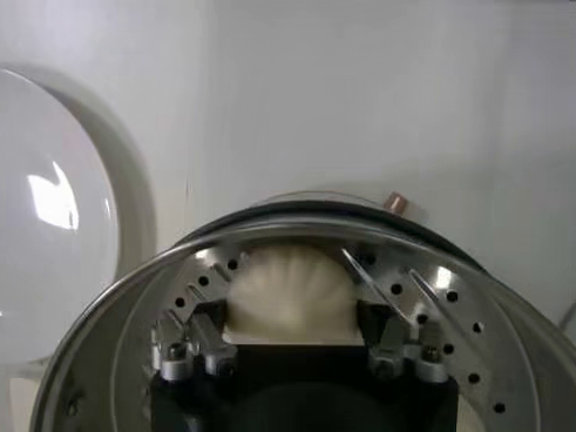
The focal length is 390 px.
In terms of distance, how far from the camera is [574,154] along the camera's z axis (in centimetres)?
35.6

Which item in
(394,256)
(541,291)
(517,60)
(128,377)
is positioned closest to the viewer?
(394,256)

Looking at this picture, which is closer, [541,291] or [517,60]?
[517,60]

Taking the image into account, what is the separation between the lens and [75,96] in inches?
15.29

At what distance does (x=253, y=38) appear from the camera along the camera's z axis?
36.5cm

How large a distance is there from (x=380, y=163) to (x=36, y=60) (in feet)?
1.204

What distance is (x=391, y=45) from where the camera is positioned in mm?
356

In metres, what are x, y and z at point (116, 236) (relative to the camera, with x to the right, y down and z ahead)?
(-0.171, 0.020, 0.374)

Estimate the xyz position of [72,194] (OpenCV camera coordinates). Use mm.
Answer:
(-229, -23, 397)

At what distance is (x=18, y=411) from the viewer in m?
0.455

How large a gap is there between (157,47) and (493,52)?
314mm

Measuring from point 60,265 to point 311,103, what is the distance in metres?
0.320

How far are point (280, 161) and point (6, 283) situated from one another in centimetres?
34.5

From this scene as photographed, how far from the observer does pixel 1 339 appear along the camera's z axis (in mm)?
421

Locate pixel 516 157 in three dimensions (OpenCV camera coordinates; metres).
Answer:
(0.211, -0.053, 0.361)

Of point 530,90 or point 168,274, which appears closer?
point 168,274

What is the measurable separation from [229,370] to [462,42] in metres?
0.347

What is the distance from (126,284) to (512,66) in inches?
14.41

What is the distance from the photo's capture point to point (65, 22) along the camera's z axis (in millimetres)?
378

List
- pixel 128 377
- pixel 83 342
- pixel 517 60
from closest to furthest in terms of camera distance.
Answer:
pixel 83 342
pixel 128 377
pixel 517 60

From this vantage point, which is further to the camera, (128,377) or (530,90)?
(530,90)

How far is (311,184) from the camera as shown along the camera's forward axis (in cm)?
38.1

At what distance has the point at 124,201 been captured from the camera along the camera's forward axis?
0.401 m
